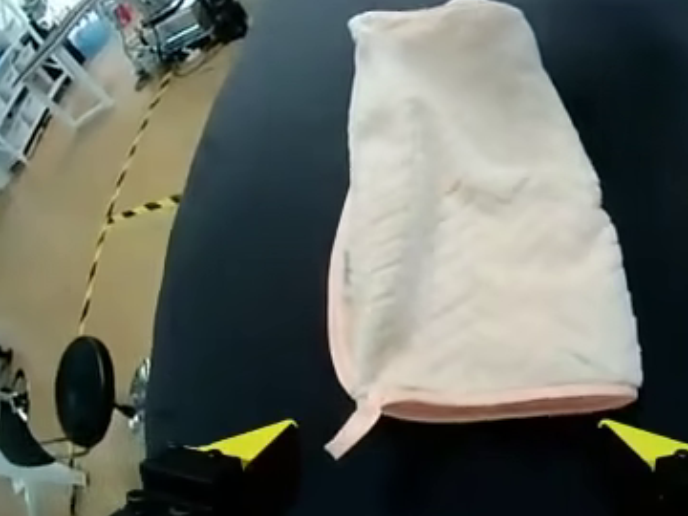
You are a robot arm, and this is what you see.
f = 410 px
What's the range from the camera to the point at (211,272)? [centimetres] Around 34.9 cm.
Which is at a greater distance from the camera, the point at (620,39) or the point at (516,79)? The point at (620,39).
Which one is closer to the lens, the point at (480,434) or the point at (301,96), in this image? The point at (480,434).
